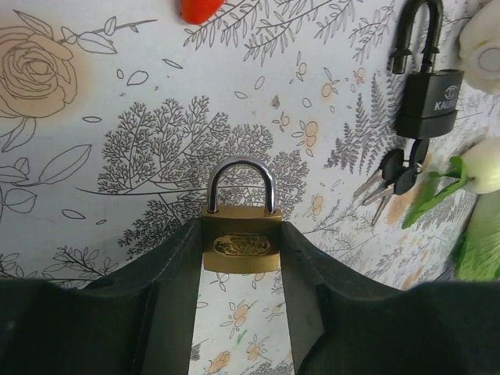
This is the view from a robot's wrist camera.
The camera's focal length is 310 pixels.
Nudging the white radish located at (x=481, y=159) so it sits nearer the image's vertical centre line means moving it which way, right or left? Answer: left
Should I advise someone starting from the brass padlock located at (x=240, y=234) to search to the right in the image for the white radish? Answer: yes
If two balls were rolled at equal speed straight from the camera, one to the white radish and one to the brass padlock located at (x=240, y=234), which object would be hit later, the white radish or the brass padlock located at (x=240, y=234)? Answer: the white radish
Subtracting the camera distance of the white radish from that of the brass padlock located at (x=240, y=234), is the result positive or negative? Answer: negative
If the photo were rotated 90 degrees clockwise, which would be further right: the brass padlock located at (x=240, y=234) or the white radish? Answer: the white radish
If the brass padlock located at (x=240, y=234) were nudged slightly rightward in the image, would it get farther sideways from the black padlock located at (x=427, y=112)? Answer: no
